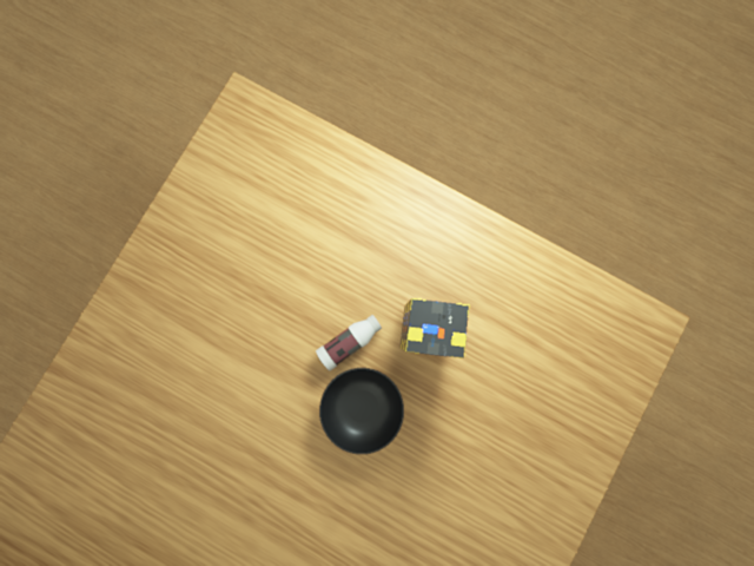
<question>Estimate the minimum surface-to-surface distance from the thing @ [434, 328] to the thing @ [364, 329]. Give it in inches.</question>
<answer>1.4</answer>
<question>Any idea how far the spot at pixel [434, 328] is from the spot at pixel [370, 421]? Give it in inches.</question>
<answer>10.0</answer>
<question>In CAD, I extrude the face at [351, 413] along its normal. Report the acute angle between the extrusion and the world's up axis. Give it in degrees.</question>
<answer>2</answer>
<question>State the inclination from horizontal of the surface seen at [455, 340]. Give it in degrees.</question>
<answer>0</answer>
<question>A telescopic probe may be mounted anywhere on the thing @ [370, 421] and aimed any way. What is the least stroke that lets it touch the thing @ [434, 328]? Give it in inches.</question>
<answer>2.0</answer>
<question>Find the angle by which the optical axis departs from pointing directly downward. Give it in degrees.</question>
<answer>6</answer>
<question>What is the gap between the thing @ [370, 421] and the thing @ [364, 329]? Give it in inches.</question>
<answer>0.7</answer>
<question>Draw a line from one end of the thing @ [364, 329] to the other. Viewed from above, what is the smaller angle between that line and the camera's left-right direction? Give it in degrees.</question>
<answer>36</answer>
